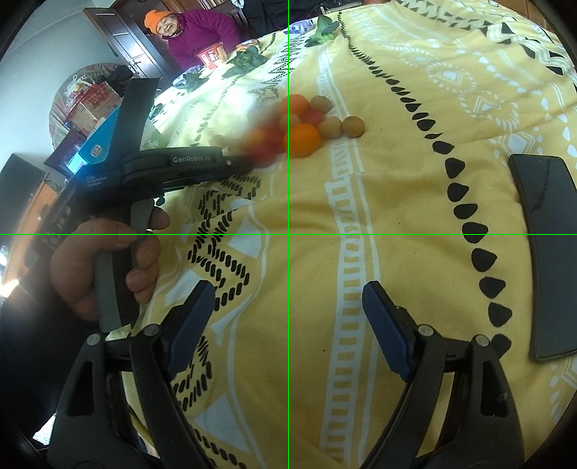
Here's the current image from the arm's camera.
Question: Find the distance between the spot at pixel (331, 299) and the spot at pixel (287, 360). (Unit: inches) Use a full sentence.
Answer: The distance separating the spot at pixel (331, 299) and the spot at pixel (287, 360) is roughly 1.7 inches.

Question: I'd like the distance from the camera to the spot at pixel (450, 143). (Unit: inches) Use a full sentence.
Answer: The estimated depth of the spot at pixel (450, 143) from the camera is 5.0 inches.

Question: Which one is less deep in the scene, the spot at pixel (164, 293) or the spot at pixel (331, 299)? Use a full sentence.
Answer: Between the spot at pixel (331, 299) and the spot at pixel (164, 293), the nearer to the camera turns out to be the spot at pixel (331, 299).

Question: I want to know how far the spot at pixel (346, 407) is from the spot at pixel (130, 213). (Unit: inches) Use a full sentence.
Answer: Taking depth into account, the spot at pixel (346, 407) and the spot at pixel (130, 213) are 7.5 inches apart.

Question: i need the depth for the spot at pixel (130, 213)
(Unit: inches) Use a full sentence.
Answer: The spot at pixel (130, 213) has a depth from the camera of 5.5 inches.

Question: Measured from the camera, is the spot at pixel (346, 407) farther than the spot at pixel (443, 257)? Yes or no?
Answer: No.

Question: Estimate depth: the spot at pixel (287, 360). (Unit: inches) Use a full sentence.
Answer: By my estimate, the spot at pixel (287, 360) is 4.2 inches from the camera.

